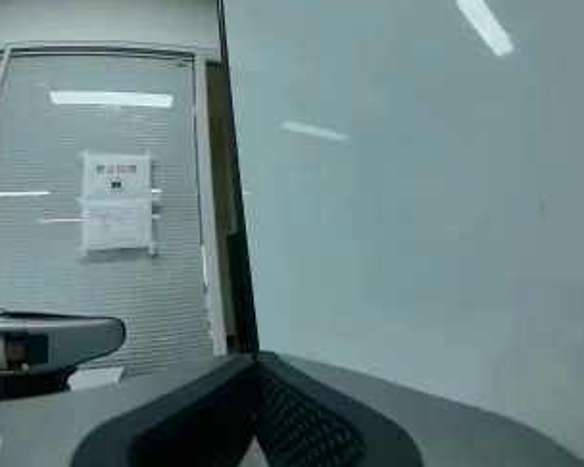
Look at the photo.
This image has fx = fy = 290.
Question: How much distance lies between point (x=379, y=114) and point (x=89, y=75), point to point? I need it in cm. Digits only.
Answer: 162.9

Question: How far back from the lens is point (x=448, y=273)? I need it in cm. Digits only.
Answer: 13.6

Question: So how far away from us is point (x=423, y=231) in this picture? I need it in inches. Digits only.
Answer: 5.8

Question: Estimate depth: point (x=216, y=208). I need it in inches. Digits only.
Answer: 54.1

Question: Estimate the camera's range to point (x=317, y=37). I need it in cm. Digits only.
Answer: 20.0

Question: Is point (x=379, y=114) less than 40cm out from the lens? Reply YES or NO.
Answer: YES

